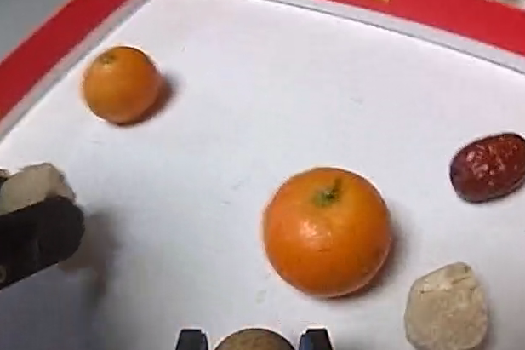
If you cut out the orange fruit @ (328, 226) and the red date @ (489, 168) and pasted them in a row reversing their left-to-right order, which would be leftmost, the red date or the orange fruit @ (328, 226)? the red date
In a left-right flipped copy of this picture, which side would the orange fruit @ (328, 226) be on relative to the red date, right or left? right
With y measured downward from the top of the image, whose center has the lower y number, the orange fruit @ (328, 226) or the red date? the red date
